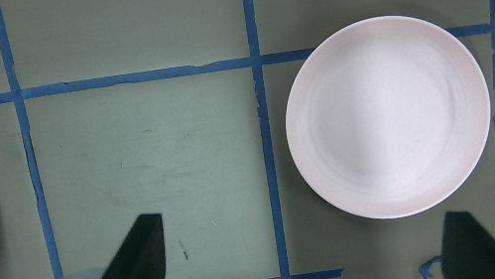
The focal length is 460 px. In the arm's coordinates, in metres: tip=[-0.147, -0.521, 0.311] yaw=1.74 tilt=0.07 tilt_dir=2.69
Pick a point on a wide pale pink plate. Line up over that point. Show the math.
Wide pale pink plate: at (387, 119)
Where the gripper would land: (274, 105)
Error right in the image ~ 0.114 m
Error up in the image ~ -0.017 m
Image right, in the arm's axes = (cos(yaw), sin(yaw)) = (cos(1.74), sin(1.74)) = (-0.168, 0.986)
Image up, in the arm's axes = (-sin(yaw), cos(yaw)) = (-0.986, -0.168)
Move = error right * image right + error up * image up = 0.114 * (-0.168, 0.986) + (-0.017) * (-0.986, -0.168) = (-0.002, 0.115) m
Goal = tip + move = (-0.147, -0.521) + (-0.002, 0.115) = (-0.149, -0.406) m
Distance to move = sqrt((-0.002)**2 + 0.115**2) = 0.115 m
Already lined up (within 0.02 m)? 0.115 >= 0.02, so no
